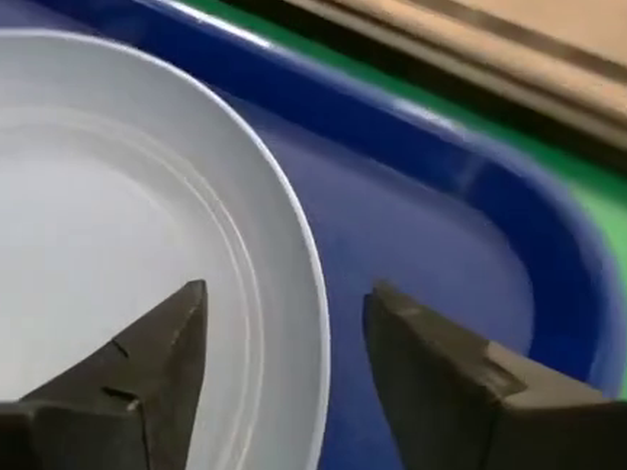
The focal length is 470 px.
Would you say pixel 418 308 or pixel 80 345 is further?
pixel 80 345

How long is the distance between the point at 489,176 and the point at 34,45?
0.20m

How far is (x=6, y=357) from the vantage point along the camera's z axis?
0.16 m

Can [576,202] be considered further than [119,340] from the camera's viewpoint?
Yes

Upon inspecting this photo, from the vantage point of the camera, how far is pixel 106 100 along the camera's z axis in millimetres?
192

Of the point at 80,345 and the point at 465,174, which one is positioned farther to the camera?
the point at 465,174

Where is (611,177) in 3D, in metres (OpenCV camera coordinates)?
(0.130, -0.025, 0.223)

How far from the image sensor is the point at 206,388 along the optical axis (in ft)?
0.54

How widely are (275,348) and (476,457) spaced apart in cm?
10.0

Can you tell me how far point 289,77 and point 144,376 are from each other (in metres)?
0.18

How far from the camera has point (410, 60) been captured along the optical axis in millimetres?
235

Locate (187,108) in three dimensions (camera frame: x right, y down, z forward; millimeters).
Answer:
(-51, -52, 185)

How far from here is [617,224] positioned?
0.699 feet

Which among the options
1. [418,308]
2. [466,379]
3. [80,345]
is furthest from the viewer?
[80,345]

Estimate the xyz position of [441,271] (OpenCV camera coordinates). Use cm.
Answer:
(5.1, 1.5, 19.7)

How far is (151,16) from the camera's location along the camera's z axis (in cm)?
22.5

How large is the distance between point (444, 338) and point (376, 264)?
118 mm

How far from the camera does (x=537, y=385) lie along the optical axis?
0.07 m

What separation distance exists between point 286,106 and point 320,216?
0.06 m

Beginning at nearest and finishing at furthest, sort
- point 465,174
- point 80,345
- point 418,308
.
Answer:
point 418,308 < point 80,345 < point 465,174

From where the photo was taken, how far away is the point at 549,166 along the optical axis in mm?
224

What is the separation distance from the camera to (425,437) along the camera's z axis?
80mm

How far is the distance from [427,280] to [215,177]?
3.71 inches
